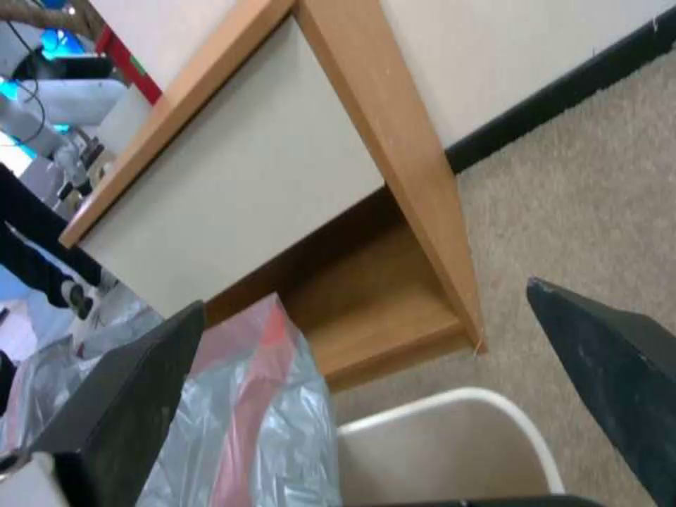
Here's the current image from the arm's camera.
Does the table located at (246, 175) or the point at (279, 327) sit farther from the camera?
Farther: the table located at (246, 175)
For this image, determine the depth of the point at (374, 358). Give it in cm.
It's about 54.4 centimeters away.
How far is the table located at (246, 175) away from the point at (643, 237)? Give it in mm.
My estimate is 518 millimeters.
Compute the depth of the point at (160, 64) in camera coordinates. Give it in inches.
Roughly 25.9 inches.
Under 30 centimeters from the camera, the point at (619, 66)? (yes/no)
no
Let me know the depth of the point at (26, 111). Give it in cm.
I'd estimate 133.1 centimeters.
